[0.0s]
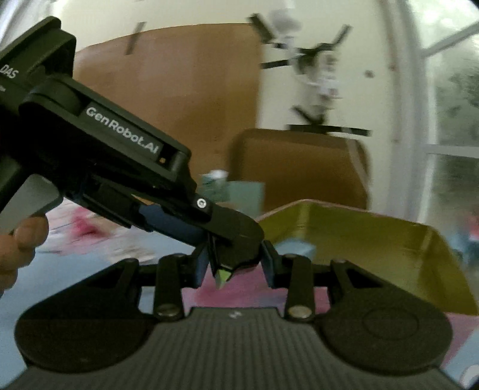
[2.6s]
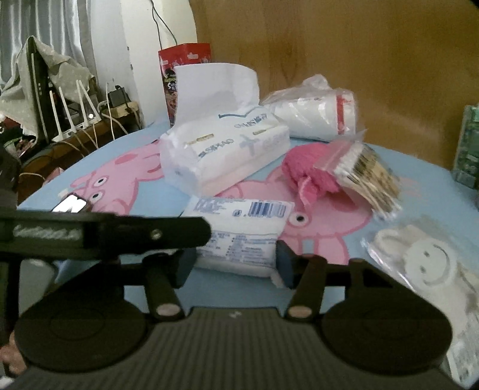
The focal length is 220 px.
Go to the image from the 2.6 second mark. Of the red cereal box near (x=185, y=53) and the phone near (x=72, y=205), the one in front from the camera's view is the phone.
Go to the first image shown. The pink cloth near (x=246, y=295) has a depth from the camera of 20.7 cm.
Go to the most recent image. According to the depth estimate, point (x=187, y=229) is 11.2 cm from the camera.
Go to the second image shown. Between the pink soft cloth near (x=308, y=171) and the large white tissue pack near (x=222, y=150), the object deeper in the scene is the large white tissue pack.
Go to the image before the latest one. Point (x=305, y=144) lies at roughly 50.5 cm from the camera.
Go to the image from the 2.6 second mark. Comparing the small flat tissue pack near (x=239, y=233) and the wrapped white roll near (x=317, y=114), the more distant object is the wrapped white roll.
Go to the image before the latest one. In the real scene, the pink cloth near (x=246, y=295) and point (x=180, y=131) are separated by 45.6 cm, point to point.
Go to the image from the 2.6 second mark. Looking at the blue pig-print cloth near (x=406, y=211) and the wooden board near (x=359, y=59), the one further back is the wooden board.
